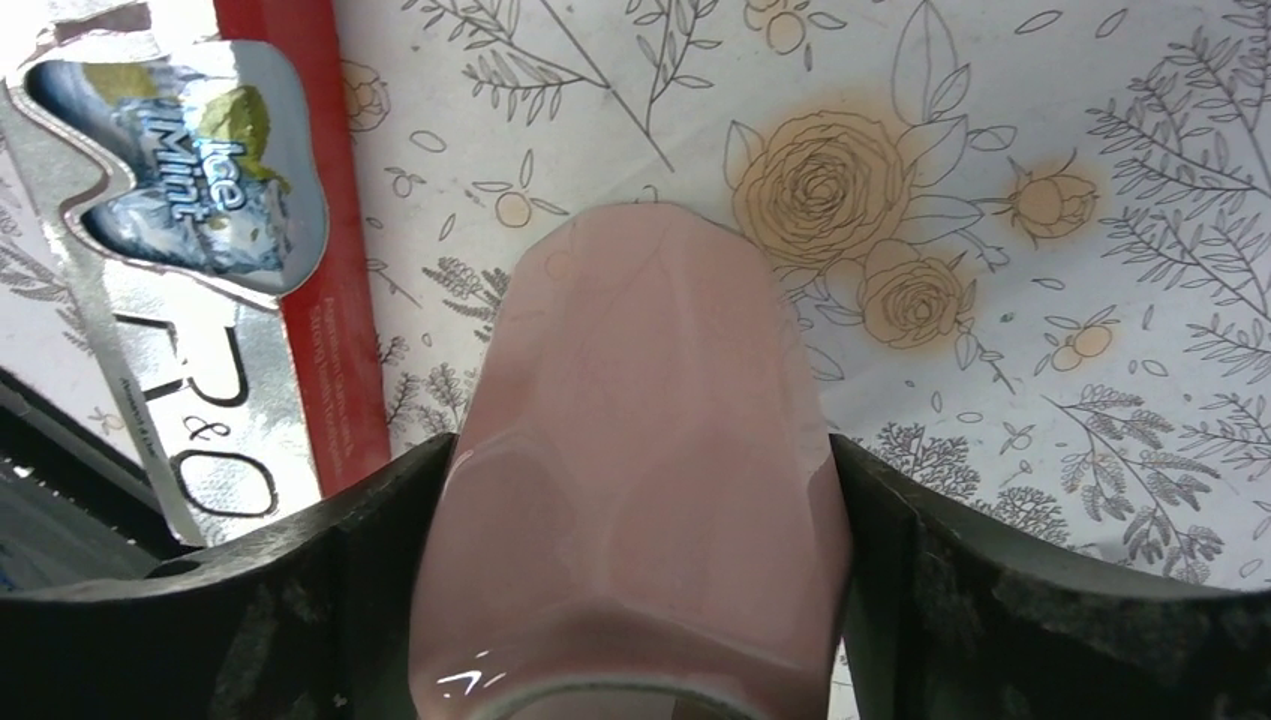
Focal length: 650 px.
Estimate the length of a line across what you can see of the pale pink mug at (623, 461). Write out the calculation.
Actual size ≈ 6.9 cm
Edge pixels: (451, 461), (834, 461)
Apparent size = 834 - 451 = 383 px
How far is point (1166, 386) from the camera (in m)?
0.185
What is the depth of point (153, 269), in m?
0.132
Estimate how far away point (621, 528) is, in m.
0.090
